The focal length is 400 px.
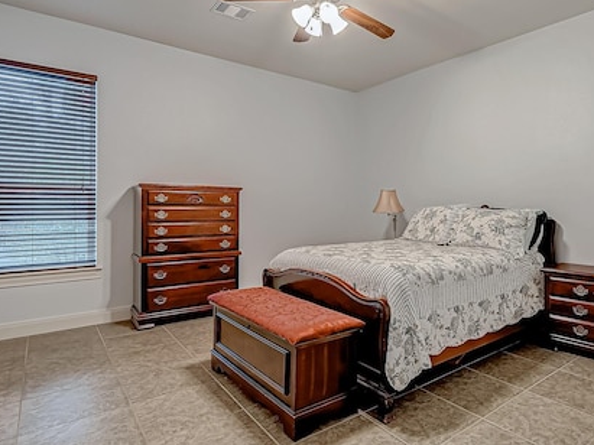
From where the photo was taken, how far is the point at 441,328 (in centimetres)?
240

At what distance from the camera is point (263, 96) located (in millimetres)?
4932

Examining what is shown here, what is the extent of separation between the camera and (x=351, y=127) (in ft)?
18.6

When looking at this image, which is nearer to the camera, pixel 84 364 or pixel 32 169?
pixel 84 364

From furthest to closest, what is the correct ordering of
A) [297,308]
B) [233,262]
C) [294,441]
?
[233,262], [297,308], [294,441]

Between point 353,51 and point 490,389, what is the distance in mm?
3389

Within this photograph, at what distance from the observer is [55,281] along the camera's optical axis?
3938mm

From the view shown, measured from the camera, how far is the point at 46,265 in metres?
3.93

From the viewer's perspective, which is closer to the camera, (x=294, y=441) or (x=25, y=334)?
(x=294, y=441)

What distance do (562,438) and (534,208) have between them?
7.13 feet

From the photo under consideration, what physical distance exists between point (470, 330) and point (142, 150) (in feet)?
11.4

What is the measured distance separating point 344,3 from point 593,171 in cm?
245

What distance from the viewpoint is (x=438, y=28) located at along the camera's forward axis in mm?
3444

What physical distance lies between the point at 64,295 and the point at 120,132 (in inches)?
61.7

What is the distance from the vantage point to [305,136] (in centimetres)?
528

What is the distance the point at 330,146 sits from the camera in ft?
18.0

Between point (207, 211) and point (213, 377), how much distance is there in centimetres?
179

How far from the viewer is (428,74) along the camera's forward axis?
450 centimetres

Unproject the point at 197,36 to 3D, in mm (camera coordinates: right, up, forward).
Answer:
(-935, 1809, 4028)

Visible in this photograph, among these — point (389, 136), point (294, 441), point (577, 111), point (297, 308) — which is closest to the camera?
point (294, 441)

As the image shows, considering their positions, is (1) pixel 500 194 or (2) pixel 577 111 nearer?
(2) pixel 577 111

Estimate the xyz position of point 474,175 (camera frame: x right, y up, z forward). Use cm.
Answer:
(189, 50, 401)

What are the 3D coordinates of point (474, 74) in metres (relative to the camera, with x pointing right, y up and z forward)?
(1.88, 1.57, 3.95)
